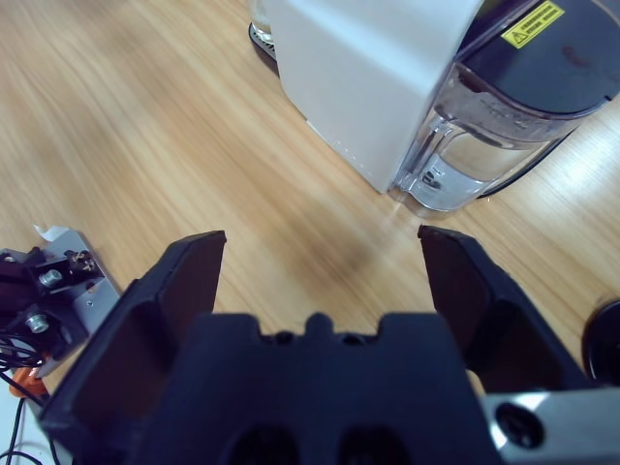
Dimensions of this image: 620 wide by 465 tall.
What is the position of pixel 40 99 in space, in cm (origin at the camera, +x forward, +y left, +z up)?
(35.2, 35.4, 18.8)

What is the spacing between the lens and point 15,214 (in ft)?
1.03

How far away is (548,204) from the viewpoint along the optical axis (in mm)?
302

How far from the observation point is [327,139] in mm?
319

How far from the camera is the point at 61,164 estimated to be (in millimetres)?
328

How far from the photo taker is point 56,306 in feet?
0.85

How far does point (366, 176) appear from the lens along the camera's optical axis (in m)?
0.31

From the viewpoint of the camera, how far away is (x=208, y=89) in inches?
13.68

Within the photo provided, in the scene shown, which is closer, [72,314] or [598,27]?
[598,27]

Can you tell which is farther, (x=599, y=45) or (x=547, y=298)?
(x=547, y=298)

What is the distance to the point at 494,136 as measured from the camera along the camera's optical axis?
165mm

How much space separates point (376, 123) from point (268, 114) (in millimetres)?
160

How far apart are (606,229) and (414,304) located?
22.2cm

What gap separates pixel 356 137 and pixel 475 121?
0.391 feet

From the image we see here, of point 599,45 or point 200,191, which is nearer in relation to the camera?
point 599,45

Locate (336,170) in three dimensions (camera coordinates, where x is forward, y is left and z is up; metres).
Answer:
(0.319, -0.020, 0.085)

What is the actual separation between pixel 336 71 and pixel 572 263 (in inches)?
11.57

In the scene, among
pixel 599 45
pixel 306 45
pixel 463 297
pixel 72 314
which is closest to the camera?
pixel 463 297

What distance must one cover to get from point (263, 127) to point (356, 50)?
0.549ft

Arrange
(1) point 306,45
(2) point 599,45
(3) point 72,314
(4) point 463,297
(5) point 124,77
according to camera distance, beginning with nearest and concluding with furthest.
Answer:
1. (4) point 463,297
2. (2) point 599,45
3. (1) point 306,45
4. (3) point 72,314
5. (5) point 124,77

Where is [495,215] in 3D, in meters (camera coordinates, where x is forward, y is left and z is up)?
(0.301, -0.186, 0.033)

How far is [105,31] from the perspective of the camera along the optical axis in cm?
37.5

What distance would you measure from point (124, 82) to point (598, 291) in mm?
581
